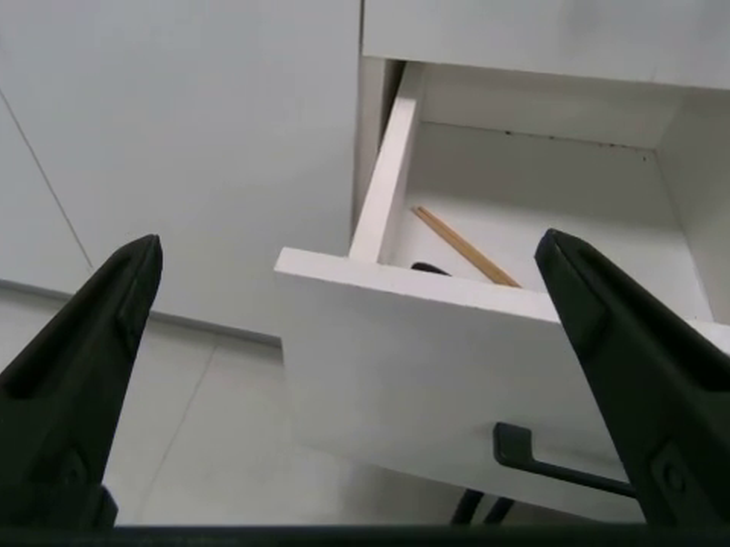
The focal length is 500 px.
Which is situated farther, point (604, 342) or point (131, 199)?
point (131, 199)

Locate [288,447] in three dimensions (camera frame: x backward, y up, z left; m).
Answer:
(-0.740, -0.264, 0.118)

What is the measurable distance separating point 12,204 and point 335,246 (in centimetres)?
45.8

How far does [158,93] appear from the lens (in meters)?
0.451

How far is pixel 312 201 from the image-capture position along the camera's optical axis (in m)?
0.512

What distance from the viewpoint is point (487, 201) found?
22.24 inches

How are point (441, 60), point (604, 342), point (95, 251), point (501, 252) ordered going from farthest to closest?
1. point (95, 251)
2. point (501, 252)
3. point (441, 60)
4. point (604, 342)

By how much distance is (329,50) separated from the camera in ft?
1.286

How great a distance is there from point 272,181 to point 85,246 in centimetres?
34.4

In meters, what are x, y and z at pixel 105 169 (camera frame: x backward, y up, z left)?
(-0.541, 0.119, 0.297)

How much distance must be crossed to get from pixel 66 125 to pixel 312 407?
412 millimetres

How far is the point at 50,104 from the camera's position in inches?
19.22

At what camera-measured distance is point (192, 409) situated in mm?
764

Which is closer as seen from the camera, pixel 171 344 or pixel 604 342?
pixel 604 342

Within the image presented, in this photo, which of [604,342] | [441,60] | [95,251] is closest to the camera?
[604,342]

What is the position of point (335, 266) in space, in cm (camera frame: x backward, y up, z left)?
(-25.2, 0.4, 1.6)

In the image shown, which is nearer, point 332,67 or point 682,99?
point 332,67

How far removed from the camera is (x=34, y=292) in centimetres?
88.8

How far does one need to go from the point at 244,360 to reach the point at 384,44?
586mm

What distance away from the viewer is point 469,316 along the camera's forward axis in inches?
9.64

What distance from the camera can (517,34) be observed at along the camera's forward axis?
0.366 metres

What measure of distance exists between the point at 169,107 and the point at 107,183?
0.528ft

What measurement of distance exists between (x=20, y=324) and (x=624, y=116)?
1.009 m
